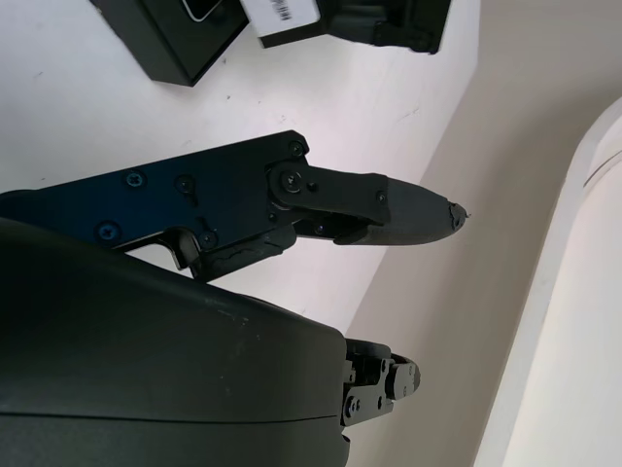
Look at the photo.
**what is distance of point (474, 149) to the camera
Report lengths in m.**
About 0.919 m

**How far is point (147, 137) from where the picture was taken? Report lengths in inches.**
About 9.7 in

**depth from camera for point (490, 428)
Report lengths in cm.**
About 58.5 cm

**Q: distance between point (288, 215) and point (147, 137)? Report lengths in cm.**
About 19.6 cm

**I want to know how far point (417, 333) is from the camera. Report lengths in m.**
About 0.800 m

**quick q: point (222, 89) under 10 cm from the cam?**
No

